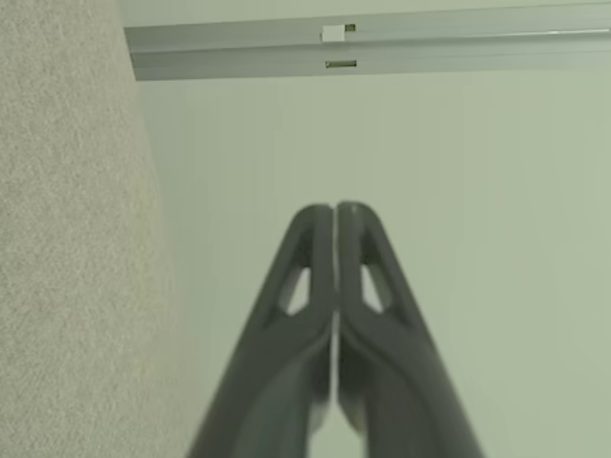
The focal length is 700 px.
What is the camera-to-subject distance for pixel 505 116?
767 millimetres

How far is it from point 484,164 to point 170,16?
1.307 feet

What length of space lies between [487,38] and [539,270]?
331 millimetres

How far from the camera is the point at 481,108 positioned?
76.5 centimetres

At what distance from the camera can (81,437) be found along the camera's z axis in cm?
33.5

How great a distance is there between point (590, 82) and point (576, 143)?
0.08 m

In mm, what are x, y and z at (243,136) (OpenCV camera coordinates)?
(-71, -115, 826)

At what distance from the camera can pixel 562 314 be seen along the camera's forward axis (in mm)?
926

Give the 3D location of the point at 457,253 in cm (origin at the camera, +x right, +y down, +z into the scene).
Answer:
(20.0, 2.9, 88.9)

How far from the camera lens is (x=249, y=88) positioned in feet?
2.58

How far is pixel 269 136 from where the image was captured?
82.2 cm

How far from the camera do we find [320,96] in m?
0.78

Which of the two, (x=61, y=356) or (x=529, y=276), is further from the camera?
(x=529, y=276)

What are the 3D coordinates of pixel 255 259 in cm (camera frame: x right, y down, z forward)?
(-6.4, 3.7, 92.7)

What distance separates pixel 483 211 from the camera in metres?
0.84

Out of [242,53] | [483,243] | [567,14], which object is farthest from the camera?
[483,243]

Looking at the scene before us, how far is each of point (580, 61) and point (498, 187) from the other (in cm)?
18.0

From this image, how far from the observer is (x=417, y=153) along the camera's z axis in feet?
2.65

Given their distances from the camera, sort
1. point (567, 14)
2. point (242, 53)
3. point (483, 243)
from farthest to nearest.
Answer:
1. point (483, 243)
2. point (242, 53)
3. point (567, 14)

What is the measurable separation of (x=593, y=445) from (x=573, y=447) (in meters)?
0.03

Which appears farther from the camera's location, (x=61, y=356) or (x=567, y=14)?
(x=567, y=14)

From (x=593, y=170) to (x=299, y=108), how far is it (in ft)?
1.15

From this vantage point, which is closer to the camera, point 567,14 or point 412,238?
point 567,14
